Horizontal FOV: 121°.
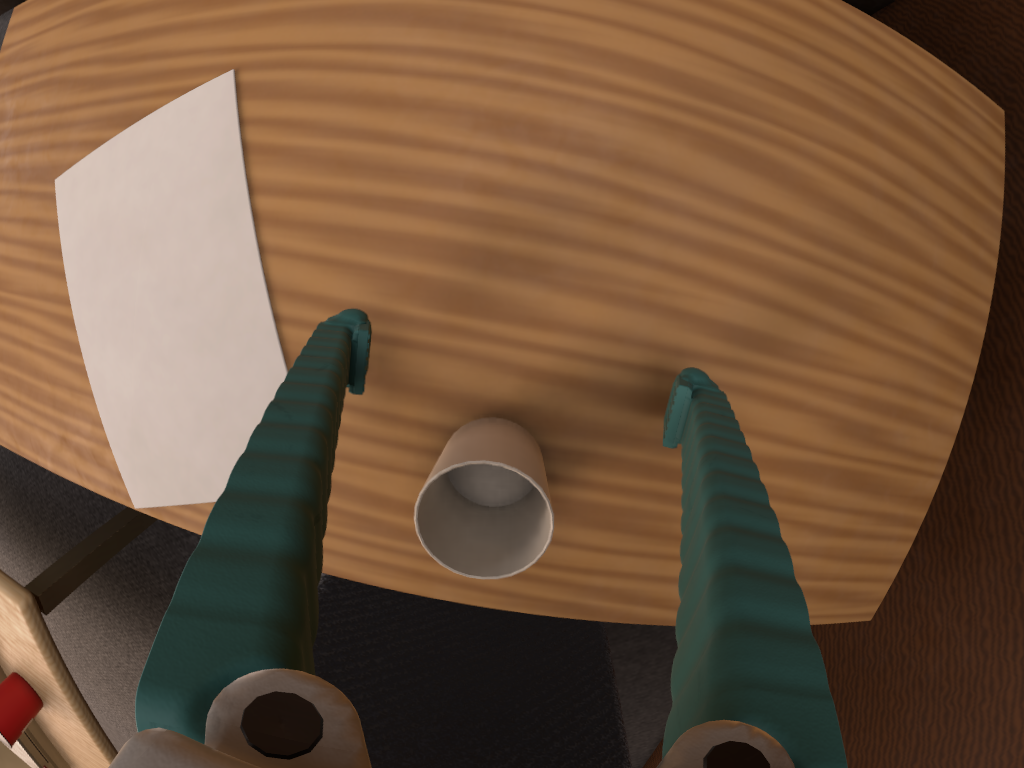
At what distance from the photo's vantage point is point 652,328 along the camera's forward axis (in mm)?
336

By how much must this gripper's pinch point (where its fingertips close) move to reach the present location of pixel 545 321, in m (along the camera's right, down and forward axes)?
(0.018, -0.037, 0.034)

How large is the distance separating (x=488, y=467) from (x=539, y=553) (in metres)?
0.10

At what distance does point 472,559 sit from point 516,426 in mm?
99

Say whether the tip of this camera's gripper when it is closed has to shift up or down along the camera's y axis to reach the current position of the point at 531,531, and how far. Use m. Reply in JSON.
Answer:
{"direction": "down", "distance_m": 0.106}

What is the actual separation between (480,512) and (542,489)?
105 millimetres

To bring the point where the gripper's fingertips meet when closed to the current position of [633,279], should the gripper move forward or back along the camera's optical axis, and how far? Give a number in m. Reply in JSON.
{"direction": "forward", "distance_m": 0.024}

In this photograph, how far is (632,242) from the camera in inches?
12.62

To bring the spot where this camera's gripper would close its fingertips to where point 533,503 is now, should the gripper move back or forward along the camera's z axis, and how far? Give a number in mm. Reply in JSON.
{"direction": "forward", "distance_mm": 41}

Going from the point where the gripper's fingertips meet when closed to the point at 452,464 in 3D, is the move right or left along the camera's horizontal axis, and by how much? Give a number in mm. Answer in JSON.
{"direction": "left", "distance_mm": 39}

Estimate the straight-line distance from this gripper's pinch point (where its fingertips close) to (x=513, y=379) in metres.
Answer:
0.04

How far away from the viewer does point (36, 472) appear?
133.4 centimetres

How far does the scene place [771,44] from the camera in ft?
0.90

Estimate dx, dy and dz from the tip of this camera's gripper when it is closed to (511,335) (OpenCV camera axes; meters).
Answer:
(-0.006, -0.027, 0.037)

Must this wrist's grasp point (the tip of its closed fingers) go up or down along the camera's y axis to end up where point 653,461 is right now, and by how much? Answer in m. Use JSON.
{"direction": "down", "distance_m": 0.067}

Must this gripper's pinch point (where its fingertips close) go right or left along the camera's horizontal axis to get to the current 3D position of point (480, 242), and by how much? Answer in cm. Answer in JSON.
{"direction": "left", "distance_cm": 2.7}

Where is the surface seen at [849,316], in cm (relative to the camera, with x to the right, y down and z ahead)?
(27.6, -5.5, 32.7)

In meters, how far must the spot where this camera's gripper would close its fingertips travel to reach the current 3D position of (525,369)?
0.04

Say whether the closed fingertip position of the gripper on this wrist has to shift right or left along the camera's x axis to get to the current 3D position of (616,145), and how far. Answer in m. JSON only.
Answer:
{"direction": "right", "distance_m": 0.067}

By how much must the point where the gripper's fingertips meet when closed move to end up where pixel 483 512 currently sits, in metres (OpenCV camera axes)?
(-0.027, 0.105, 0.058)
